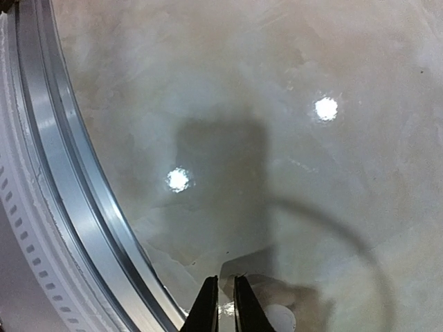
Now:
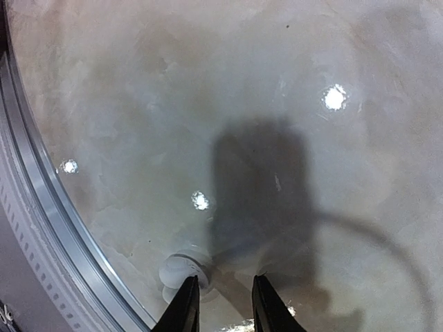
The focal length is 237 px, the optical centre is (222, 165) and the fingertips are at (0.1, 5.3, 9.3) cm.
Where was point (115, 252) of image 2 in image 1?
[167, 257]
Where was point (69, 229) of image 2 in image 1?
[96, 219]
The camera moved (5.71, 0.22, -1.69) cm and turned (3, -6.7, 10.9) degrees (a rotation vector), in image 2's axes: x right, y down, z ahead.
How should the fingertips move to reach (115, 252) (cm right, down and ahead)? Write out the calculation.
Match in image 1: (167, 257)
Lens distortion: too large to triangulate
Depth ≈ 12.0 cm
Right of the camera ≈ -6.2 cm
Down from the camera ≈ 5.0 cm
Offset = (right, down, depth) - fingertips = (-6.2, 5.0, 12.0) - (0.1, 5.3, 9.3) = (-6.3, -0.3, 2.7) cm
Would closing now pinch that exact spot? no
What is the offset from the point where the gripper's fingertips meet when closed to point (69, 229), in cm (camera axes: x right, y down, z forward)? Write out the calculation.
Match in image 1: (96, 219)
Lens distortion: too large to triangulate
Depth ≈ 13.3 cm
Right of the camera ≈ -10.4 cm
Down from the camera ≈ 4.3 cm
Offset = (right, down, depth) - fingertips = (-10.4, 4.3, 13.3) - (0.1, 5.3, 9.3) = (-10.5, -1.0, 4.0) cm
Would closing now pinch that exact spot? no
